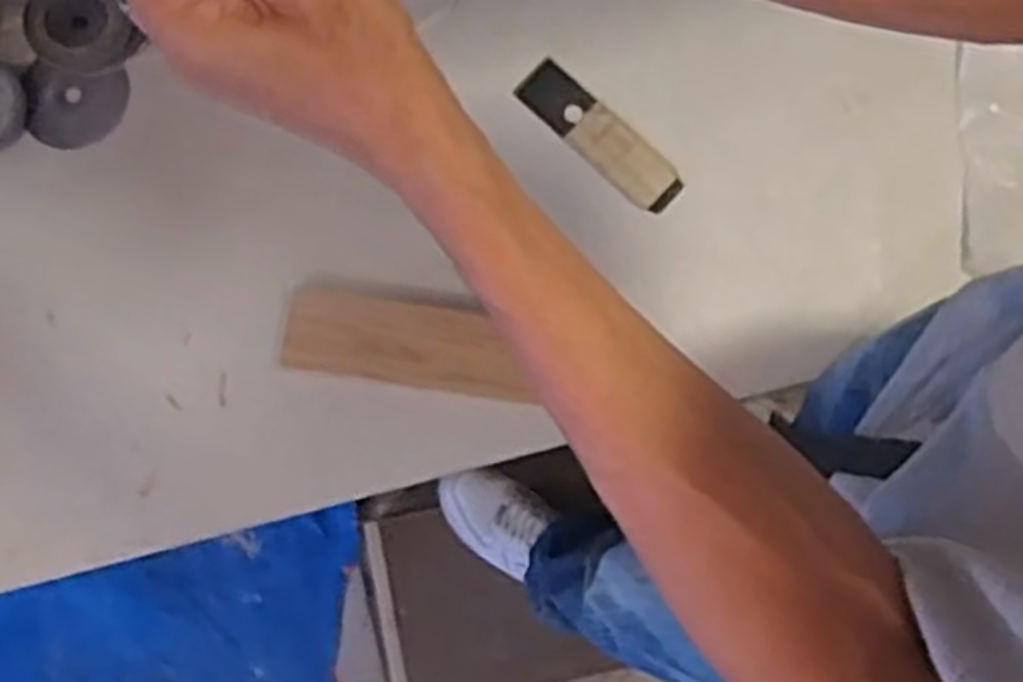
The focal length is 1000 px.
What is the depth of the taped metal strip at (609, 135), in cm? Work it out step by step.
Edge pixels: (531, 71), (672, 202)
Real size ≈ 17.8 cm
Size in the image = √((672 − 531)² + (202 − 71)²) = 192 px
Depth = focal length × real size / size in the image = 1000 × 17.8 / 192 = 92.7 cm
